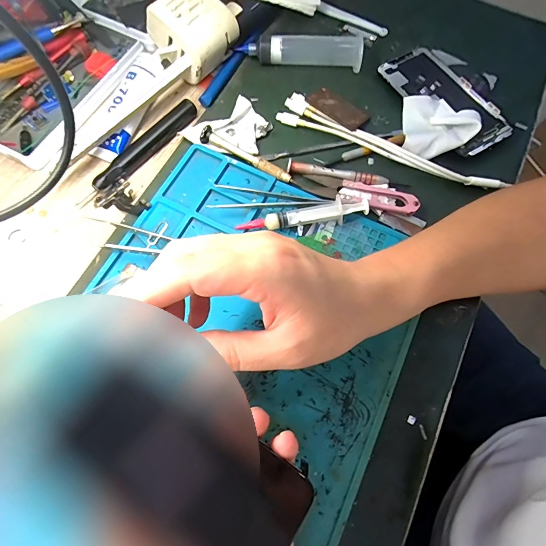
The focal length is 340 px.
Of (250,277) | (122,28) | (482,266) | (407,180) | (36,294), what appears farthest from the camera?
(122,28)

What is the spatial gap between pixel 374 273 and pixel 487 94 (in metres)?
0.285

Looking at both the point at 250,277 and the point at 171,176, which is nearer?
the point at 250,277

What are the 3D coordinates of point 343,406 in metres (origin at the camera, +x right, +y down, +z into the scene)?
(0.051, 0.098, 0.248)

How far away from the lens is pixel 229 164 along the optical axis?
317 mm

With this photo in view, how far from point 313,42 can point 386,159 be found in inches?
5.99

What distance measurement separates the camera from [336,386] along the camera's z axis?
253 mm

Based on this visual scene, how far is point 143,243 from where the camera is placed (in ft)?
0.943

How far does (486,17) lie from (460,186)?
9.59 inches

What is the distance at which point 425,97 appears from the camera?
13.17 inches

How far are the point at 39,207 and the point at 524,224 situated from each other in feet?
1.277

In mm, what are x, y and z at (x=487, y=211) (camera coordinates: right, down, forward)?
(150, -43, 236)

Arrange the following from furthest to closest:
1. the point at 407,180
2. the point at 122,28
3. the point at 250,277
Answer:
1. the point at 122,28
2. the point at 407,180
3. the point at 250,277

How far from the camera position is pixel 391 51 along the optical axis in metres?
0.380

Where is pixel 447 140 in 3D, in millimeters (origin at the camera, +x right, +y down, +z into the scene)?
(164, -124, 317)

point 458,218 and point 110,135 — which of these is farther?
point 110,135

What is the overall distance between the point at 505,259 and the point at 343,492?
19.3 centimetres

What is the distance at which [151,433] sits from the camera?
17.7 cm

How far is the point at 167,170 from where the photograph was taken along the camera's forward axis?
31.8cm

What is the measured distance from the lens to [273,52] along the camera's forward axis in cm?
35.0

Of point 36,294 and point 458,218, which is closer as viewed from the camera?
point 458,218

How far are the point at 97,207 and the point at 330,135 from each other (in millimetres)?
228

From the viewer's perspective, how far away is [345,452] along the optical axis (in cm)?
23.8
